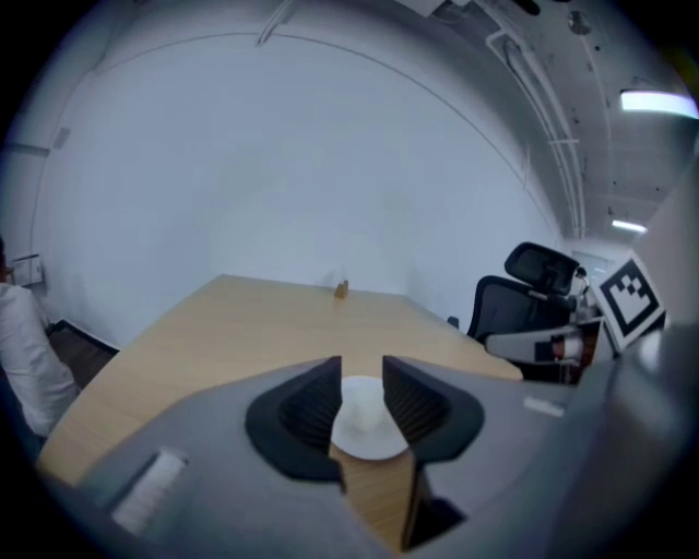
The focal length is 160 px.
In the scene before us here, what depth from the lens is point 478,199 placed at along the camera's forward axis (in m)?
1.012

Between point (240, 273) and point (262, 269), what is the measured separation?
104mm

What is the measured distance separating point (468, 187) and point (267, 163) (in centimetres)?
125.8

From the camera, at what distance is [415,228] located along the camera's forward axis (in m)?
0.887

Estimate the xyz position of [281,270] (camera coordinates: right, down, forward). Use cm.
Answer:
(-33.1, -3.9, 71.6)

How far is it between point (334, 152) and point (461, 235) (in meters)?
0.964

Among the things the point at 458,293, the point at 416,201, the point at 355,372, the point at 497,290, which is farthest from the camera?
the point at 458,293

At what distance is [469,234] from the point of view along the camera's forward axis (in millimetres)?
1045

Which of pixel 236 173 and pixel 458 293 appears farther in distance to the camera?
pixel 458 293

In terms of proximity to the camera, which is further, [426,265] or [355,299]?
[426,265]

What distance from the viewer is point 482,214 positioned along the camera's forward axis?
3.463 ft

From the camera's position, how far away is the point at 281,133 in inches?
22.17

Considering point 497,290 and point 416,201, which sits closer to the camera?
point 497,290

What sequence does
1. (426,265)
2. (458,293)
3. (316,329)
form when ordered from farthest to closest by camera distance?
(458,293)
(426,265)
(316,329)

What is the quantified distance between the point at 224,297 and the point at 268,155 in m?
0.615

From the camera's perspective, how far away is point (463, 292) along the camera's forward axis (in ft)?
3.816

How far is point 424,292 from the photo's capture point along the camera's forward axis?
1017mm

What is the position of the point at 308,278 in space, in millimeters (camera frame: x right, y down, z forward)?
(-214, 1, 766)

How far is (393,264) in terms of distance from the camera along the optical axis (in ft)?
2.942

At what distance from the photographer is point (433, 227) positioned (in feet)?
3.032

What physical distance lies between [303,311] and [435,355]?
0.424 metres

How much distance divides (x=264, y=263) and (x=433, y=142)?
118.7 centimetres

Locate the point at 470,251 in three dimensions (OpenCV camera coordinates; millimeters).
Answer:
(878, -205, 1088)
